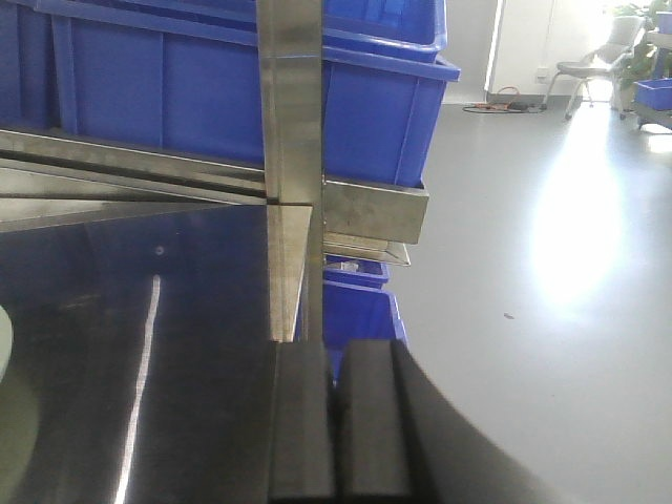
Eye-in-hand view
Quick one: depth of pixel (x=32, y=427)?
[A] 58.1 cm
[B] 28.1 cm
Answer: [B]
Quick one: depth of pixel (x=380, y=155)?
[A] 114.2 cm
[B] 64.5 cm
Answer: [B]
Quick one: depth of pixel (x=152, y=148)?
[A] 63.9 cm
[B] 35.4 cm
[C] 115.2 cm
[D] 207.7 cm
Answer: [A]
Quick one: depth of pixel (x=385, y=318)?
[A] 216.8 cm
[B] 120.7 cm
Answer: [B]
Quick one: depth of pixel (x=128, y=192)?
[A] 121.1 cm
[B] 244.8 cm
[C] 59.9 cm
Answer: [C]
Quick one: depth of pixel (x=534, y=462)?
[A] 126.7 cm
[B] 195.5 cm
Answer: [A]
